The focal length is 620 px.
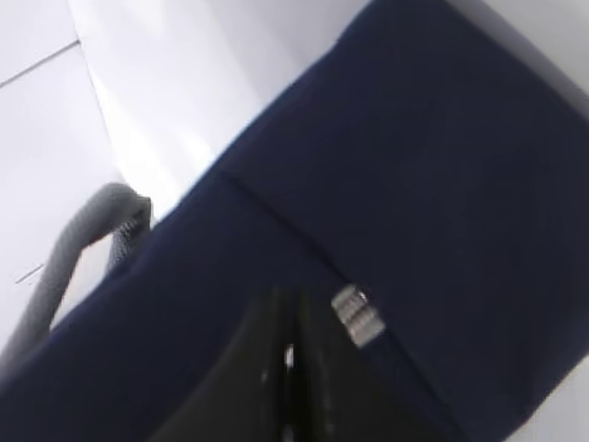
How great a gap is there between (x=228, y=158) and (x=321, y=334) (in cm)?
8.5

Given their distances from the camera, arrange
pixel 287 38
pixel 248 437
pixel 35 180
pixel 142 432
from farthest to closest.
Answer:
1. pixel 35 180
2. pixel 287 38
3. pixel 142 432
4. pixel 248 437

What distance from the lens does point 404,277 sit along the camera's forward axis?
0.16 meters

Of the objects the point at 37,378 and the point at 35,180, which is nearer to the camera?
the point at 37,378

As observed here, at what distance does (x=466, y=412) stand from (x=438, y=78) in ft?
0.30

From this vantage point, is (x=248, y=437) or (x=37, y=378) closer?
(x=248, y=437)

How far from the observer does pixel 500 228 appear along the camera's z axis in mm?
168

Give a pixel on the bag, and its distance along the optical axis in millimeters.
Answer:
(454, 199), 167 millimeters

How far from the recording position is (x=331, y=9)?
0.26m

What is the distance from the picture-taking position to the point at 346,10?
250mm

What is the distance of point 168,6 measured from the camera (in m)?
0.39

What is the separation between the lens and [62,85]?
2.031 feet

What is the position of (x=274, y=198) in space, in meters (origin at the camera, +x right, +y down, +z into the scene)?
(-0.005, -0.006, 0.162)

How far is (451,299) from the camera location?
0.16 meters

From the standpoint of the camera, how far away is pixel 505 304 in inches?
6.43

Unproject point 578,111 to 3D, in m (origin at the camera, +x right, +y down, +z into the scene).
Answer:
(0.089, -0.034, 0.194)

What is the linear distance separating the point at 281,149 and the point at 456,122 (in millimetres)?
50

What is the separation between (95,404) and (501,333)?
0.10 m
